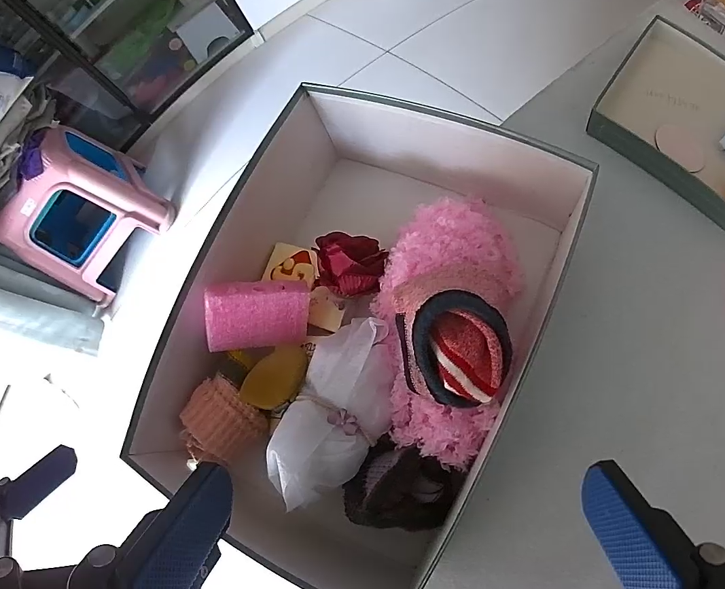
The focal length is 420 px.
whether point [284, 530] is farther from the viewer than point [426, 75]
a: Yes
b: No
b
depth from camera for point [488, 277]
a: 5 inches
b: 9 inches
b
what's the real distance point [161, 264] to point [488, 277]
a: 39 inches
b: 85 inches
c: 18 inches
a
What's the distance to point [161, 264] from the camera position?
a: 40 inches
b: 26 inches
a
How far is point [74, 206] from where the picture was taken?
a: 28 inches
b: 43 inches
b
How far is point [284, 530] from point [426, 75]?
a: 22 inches
b: 42 inches
b
